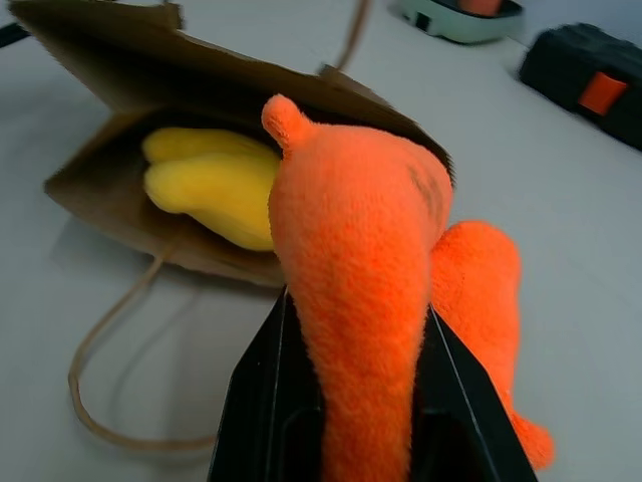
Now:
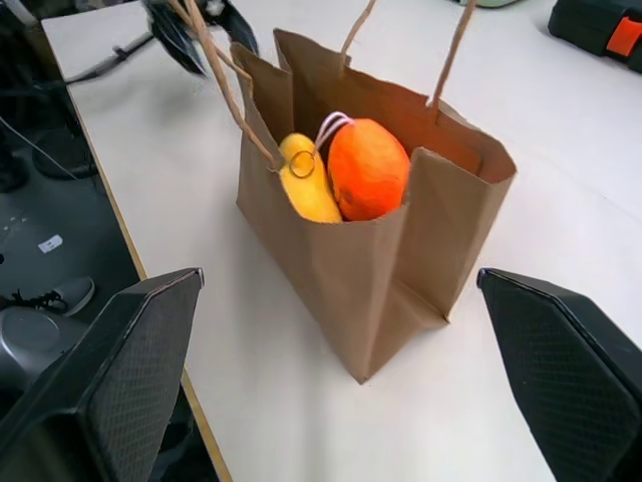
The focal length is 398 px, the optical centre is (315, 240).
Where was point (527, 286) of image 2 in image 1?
on the gripper
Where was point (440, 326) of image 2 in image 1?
hidden
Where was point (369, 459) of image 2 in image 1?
out of view
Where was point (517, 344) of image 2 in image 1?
on the gripper
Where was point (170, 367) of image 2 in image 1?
on the gripper
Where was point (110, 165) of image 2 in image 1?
out of view
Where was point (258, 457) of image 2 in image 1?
out of view
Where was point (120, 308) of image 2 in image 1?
on the gripper
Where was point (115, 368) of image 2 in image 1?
on the gripper
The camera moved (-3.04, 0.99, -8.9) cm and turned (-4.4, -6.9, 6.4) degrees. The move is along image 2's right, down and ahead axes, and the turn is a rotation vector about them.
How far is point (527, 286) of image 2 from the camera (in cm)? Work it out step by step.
In image 1: it moves with the camera, so can't triangulate
Depth by eye ~ 8.2 cm
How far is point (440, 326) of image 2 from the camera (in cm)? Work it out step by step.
In image 1: hidden, so can't triangulate
Depth by eye ~ 26.5 cm
